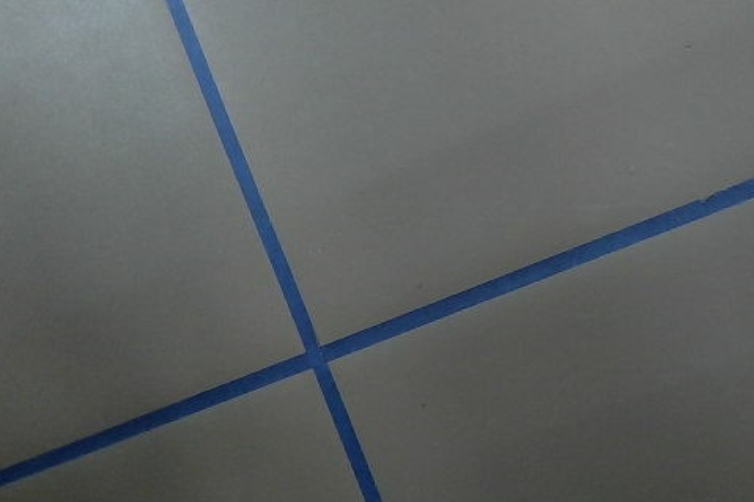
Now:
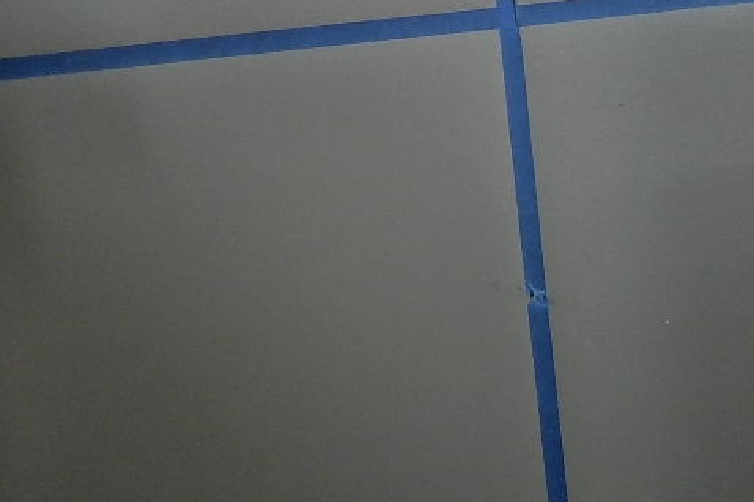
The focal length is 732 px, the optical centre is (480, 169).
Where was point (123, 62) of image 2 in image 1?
[67, 457]
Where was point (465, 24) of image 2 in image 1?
[286, 371]
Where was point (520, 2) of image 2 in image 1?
[321, 343]
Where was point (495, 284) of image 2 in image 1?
out of view
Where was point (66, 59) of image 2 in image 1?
[32, 464]
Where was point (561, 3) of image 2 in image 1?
[352, 336]
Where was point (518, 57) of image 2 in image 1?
[332, 386]
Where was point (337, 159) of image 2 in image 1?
[224, 497]
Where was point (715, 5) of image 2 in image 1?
[472, 305]
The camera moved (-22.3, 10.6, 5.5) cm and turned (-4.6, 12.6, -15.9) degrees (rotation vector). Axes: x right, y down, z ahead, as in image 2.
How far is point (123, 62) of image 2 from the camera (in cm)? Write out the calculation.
Same point in image 1: (67, 457)
Lens distortion: small
With the camera's turn undone = (67, 457) rotated by (4.6, -12.6, 15.9) degrees = (-234, 271)
Disparity in x = -234 - 123 = -357 px
Pixels from centre = -234 - 480 = -714 px
Depth = (focal length * move right - pixels from centre * move ahead) / disparity = (732 * (-22.3) - (-714) * 5.5) / (-357) = (-16323.6 - (-3927)) / (-357) = -12396.6 / (-357) = 34.7 cm
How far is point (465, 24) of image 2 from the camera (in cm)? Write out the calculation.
Same point in image 1: (286, 371)
Lens distortion: small
With the camera's turn undone = (286, 371) rotated by (4.6, -12.6, 15.9) degrees = (61, 237)
Disparity in x = 61 - 465 = -404 px
Pixels from centre = 61 - 480 = -419 px
Depth = (focal length * move right - pixels from centre * move ahead) / disparity = (732 * (-22.3) - (-419) * 5.5) / (-404) = (-16323.6 - (-2304.5)) / (-404) = -14019.1 / (-404) = 34.7 cm
